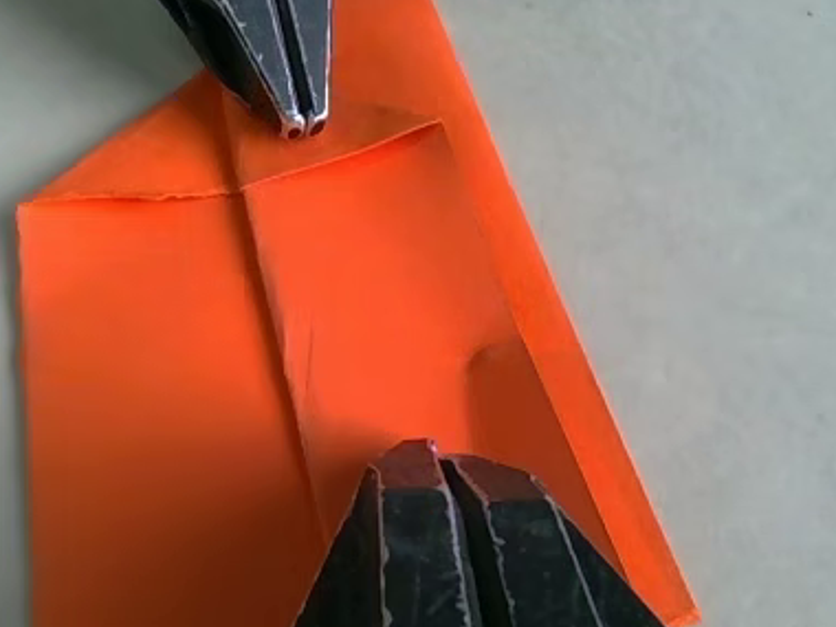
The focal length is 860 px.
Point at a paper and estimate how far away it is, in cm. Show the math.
Pixel: (260, 311)
Edge pixels: (29, 485), (542, 262)
Apparent size = sqrt((542 - 29)^2 + (485 - 262)^2) = 559 px
Real size: about 7.3 cm
Distance from the camera = focal length * real size / apparent size = 860 * 7.3 / 559 = 11.2 cm
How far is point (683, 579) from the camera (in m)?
0.100
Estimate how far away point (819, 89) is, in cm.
14.8
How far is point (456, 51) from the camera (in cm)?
14.3
